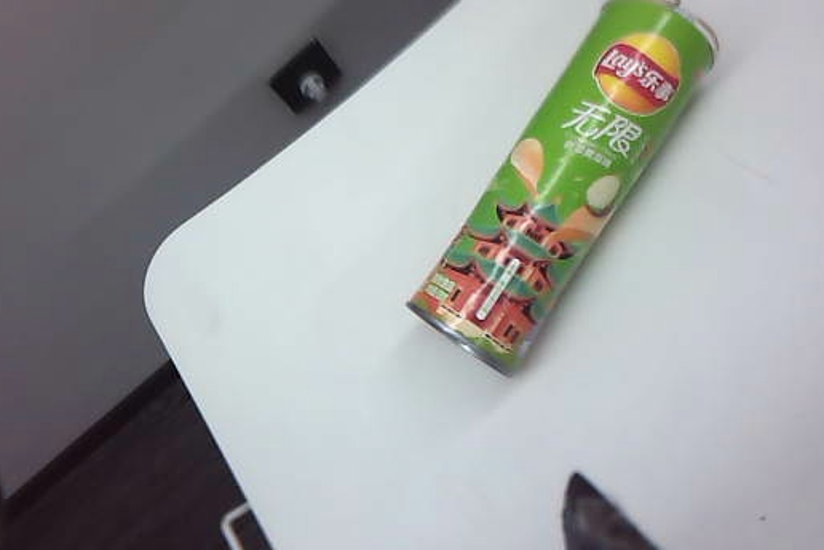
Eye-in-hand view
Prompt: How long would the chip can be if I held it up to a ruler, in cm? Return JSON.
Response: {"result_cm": 20.5}

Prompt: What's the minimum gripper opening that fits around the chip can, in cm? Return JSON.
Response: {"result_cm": 6.1}

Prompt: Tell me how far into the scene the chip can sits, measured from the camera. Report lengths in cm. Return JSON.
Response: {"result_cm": 36.8}

